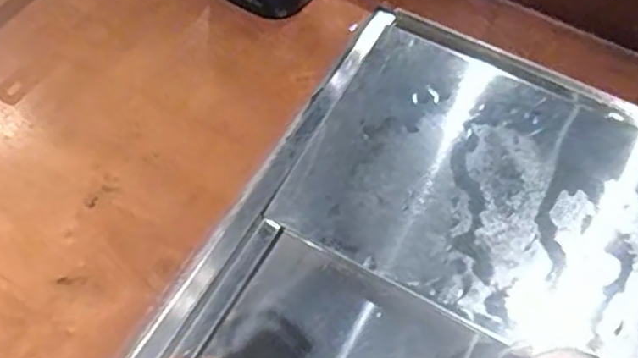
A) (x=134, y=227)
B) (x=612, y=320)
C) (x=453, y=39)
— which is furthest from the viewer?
(x=453, y=39)

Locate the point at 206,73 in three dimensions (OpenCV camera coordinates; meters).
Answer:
(-0.127, -0.120, 0.747)

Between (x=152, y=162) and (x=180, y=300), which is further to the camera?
(x=152, y=162)

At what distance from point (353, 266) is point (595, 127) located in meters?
0.290

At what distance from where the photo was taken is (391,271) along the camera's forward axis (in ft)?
2.097

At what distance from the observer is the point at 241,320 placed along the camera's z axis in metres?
0.634

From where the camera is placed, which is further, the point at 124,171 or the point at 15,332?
the point at 124,171

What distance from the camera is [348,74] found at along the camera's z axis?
2.387ft

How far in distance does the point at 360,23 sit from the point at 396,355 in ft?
1.254

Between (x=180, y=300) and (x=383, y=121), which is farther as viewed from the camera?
(x=383, y=121)

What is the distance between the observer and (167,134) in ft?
2.339

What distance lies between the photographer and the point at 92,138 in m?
0.718

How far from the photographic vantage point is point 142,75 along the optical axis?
746 mm

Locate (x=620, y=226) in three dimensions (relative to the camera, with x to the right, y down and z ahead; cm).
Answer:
(29.2, 4.6, 63.3)

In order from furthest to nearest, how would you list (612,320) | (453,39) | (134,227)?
(453,39), (134,227), (612,320)

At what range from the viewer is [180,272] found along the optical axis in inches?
25.29

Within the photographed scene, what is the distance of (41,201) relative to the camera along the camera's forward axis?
26.64 inches

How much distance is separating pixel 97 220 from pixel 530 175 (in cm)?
43.6

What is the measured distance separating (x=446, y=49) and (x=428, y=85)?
60 millimetres

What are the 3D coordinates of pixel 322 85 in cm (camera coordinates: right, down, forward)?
(0.4, -10.3, 72.6)

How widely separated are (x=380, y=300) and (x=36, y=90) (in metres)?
0.449

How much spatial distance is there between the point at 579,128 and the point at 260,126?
33.6 cm

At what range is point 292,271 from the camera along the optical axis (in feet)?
2.141
